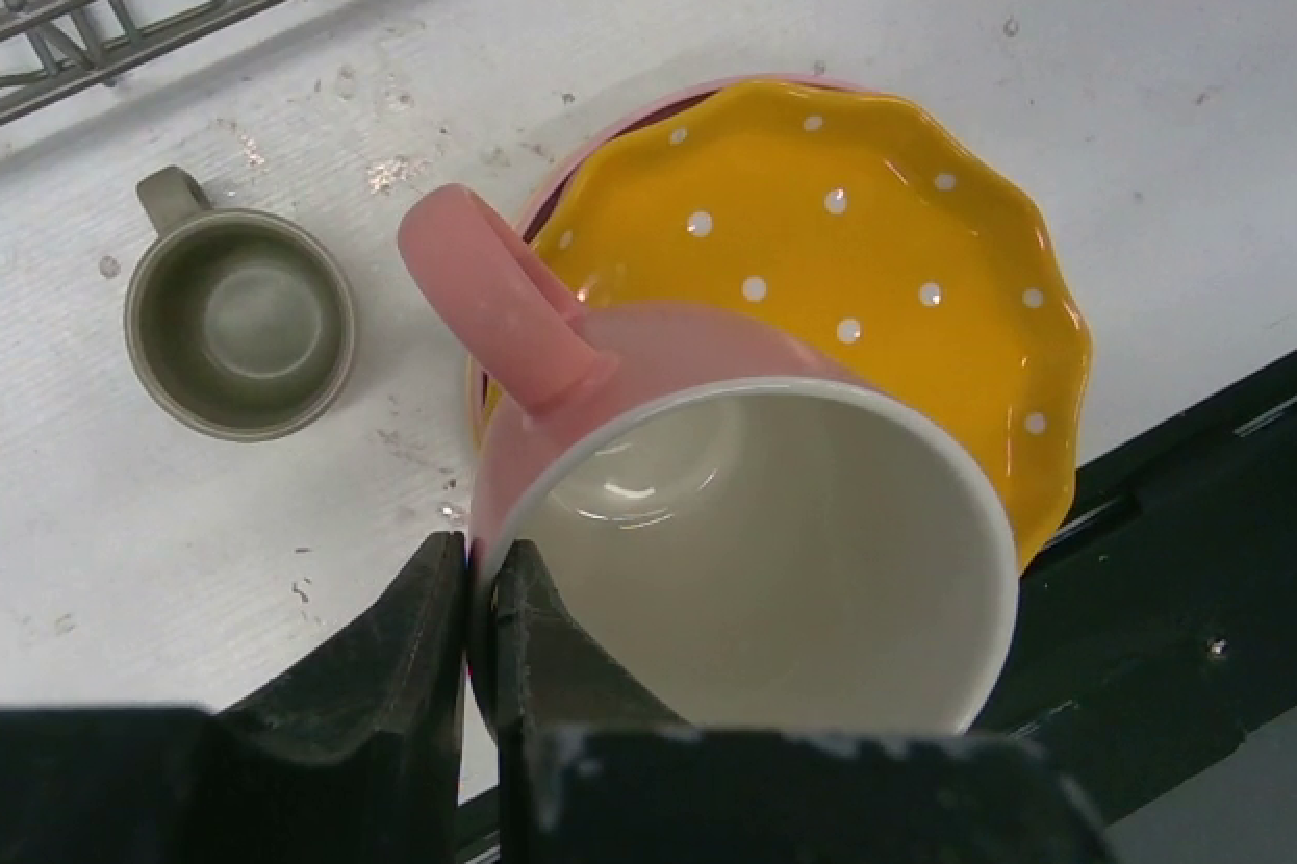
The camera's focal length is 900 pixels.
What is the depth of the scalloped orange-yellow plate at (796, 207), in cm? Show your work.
True size: about 16.9 cm
Edge pixels: (631, 133), (1080, 400)
Size in pixels = sqrt((1080 - 631)^2 + (400 - 133)^2) = 522 px
Depth = focal length * true size / size in pixels = 900 * 16.9 / 522 = 29.1 cm
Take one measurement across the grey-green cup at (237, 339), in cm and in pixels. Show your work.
True size: about 6.6 cm
Edge pixels: (228, 437), (251, 211)
Size in pixels = sqrt((251 - 228)^2 + (437 - 211)^2) = 227 px
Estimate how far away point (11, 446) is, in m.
0.305
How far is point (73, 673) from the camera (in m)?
0.323
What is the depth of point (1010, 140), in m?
0.343
